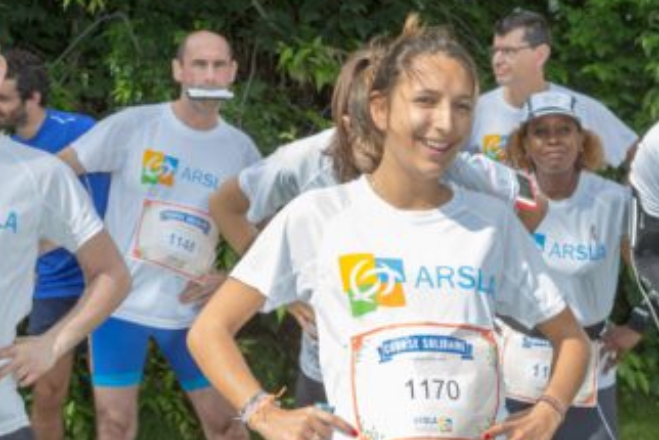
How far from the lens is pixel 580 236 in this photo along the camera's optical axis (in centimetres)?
690

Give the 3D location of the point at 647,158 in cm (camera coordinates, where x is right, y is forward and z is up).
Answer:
(97, 598, 19)

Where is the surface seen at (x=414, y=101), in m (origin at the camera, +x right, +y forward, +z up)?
(0.19, 4.30, 0.26)

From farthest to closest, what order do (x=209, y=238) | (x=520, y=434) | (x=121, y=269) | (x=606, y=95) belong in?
(x=606, y=95) > (x=209, y=238) > (x=121, y=269) > (x=520, y=434)

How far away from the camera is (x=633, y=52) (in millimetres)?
11809

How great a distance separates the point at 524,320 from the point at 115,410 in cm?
385

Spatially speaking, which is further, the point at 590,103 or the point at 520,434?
the point at 590,103

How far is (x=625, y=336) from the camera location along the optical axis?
7132mm

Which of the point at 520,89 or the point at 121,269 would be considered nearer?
the point at 121,269

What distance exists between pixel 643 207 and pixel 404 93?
6.19ft

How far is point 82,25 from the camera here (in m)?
11.4

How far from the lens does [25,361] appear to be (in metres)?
5.09

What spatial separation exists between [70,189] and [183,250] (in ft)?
9.18

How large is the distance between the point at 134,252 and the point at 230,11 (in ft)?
12.9

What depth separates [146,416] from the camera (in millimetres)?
11097

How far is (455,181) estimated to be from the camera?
4.81m

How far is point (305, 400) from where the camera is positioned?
571cm

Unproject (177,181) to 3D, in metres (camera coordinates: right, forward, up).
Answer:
(-0.62, 8.10, 0.16)

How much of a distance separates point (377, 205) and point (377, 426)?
0.50 metres

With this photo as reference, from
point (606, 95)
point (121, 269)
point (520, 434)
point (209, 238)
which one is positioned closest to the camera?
point (520, 434)

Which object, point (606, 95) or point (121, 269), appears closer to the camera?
point (121, 269)

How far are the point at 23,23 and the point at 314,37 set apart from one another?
167 centimetres

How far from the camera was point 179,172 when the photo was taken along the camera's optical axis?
811 centimetres
